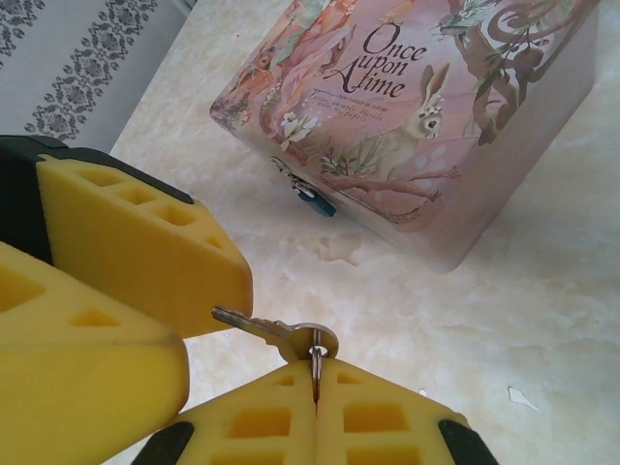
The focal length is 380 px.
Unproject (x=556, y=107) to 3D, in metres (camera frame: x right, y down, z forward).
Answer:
(0.153, -0.081, 0.235)

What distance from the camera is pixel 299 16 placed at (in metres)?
0.329

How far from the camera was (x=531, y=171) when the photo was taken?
0.841 feet

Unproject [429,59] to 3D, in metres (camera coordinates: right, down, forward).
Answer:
(0.073, -0.108, 0.230)

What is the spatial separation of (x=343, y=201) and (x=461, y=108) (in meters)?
0.088

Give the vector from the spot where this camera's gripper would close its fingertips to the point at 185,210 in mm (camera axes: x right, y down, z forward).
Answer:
(-35, -42, 12)

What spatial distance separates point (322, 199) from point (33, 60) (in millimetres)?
600

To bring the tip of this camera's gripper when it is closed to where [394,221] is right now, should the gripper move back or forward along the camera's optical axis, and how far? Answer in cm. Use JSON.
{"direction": "forward", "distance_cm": 10.4}

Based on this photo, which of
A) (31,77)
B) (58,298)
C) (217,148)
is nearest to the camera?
(58,298)

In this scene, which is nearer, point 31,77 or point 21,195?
point 21,195

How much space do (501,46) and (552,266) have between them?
0.130 m

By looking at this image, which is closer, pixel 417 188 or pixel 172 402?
pixel 172 402

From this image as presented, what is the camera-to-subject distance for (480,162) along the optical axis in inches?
7.78

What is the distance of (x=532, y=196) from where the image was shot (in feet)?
0.818

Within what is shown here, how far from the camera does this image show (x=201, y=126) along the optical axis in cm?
51.5

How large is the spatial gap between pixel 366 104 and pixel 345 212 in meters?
0.091

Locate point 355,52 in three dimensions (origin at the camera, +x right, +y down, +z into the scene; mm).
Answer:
(32, -132, 272)

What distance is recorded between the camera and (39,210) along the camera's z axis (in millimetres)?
98

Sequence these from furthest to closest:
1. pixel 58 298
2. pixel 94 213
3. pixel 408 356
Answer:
pixel 408 356, pixel 94 213, pixel 58 298

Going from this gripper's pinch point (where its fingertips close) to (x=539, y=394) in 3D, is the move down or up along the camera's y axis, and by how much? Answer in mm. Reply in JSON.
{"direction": "down", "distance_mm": 51}

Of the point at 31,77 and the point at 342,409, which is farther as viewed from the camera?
the point at 31,77

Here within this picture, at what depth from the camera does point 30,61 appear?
60.5 centimetres

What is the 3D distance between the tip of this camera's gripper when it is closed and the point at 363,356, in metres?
0.183

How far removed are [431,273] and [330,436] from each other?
0.721 ft

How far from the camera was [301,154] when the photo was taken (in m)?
0.256

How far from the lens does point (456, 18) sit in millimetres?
232
